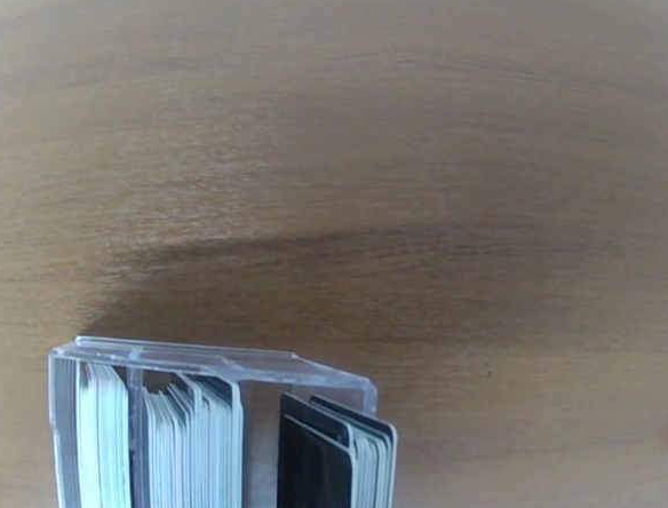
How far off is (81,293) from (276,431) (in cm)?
9.7

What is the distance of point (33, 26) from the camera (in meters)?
0.199

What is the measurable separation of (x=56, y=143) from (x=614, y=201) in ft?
0.825

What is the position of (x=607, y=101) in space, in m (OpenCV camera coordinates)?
(0.129, -0.078, 0.195)

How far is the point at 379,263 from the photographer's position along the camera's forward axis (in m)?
0.181

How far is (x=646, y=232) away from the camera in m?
0.185

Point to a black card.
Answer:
[312, 470]

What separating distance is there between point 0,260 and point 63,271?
0.040 meters

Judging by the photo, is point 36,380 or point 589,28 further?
point 589,28

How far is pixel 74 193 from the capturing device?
0.184 m

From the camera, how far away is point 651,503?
0.165 m

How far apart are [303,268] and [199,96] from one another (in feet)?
0.284

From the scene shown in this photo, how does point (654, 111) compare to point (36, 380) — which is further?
point (654, 111)

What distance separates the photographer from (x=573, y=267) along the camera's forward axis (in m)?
0.181

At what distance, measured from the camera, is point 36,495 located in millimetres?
164

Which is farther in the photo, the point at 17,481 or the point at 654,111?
the point at 654,111

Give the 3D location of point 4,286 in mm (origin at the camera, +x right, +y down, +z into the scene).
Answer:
(-149, 9, 177)

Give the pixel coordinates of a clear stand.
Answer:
(208, 364)

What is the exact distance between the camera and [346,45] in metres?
0.195
